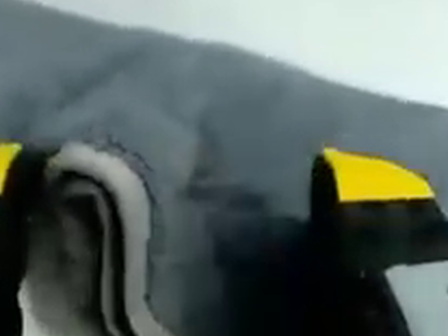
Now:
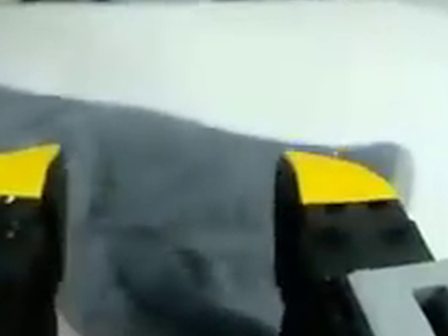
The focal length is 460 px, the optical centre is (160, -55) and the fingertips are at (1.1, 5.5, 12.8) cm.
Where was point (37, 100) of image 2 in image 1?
[108, 32]
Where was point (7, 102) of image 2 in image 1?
[76, 33]
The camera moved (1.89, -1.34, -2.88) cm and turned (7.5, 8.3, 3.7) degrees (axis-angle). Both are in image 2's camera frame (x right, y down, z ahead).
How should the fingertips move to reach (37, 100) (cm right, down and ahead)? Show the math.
In image 1: (108, 32)
Lens distortion: too large to triangulate
Depth by eye ≈ 29.4 cm
Right of the camera ≈ -8.4 cm
Down from the camera ≈ 10.6 cm
From the fingertips = (right, down, depth) - fingertips = (-8.4, 10.6, 29.4) - (1.1, 5.5, 12.8) = (-9.5, 5.1, 16.6) cm
Between the fingers? no
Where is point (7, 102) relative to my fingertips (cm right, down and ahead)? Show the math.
In image 1: (76, 33)
Lens distortion: too large to triangulate
Depth by eye ≈ 28.1 cm
Right of the camera ≈ -10.2 cm
Down from the camera ≈ 10.5 cm
From the fingertips = (right, down, depth) - fingertips = (-10.2, 10.5, 28.1) - (1.1, 5.5, 12.8) = (-11.3, 5.0, 15.3) cm
Between the fingers? no
